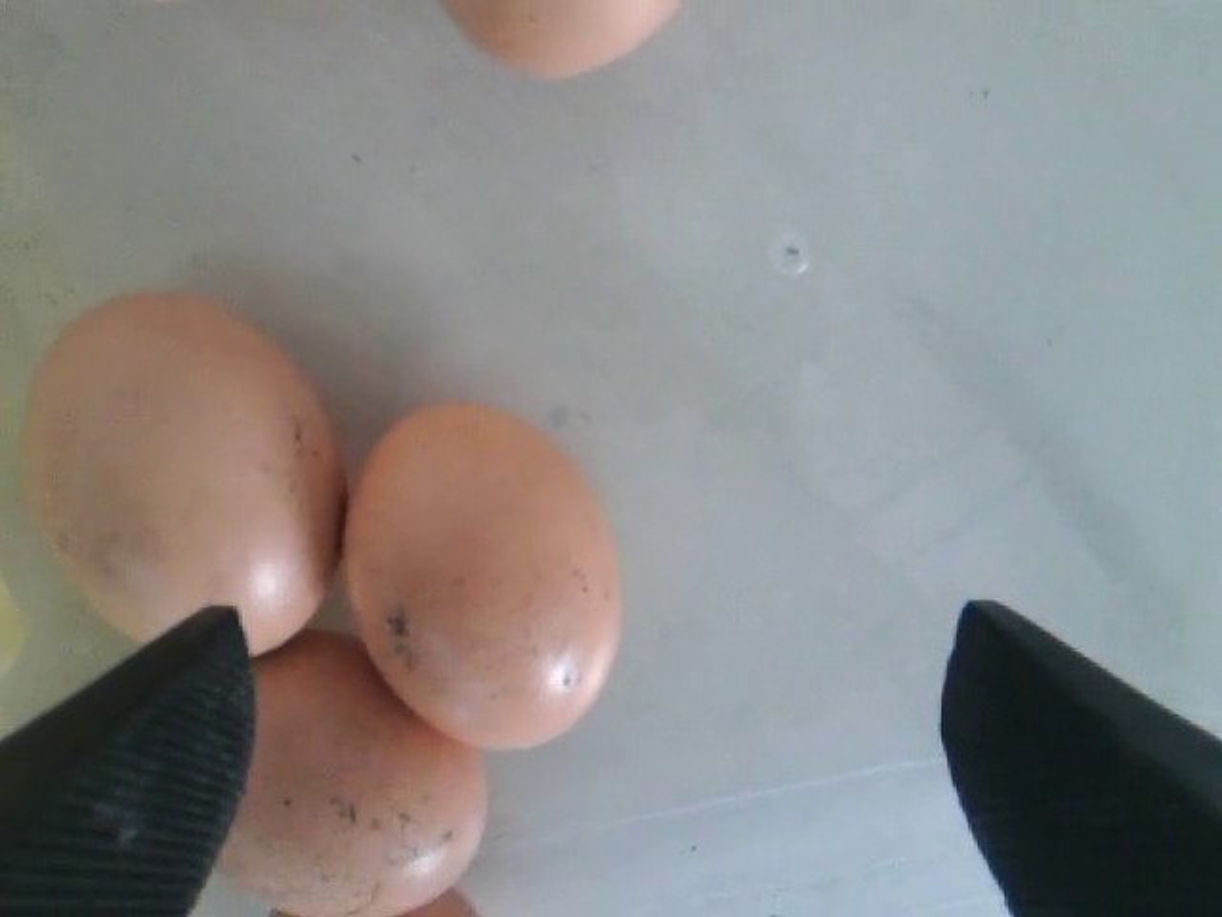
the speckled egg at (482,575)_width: 4 centimetres
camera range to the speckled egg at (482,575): 13 centimetres
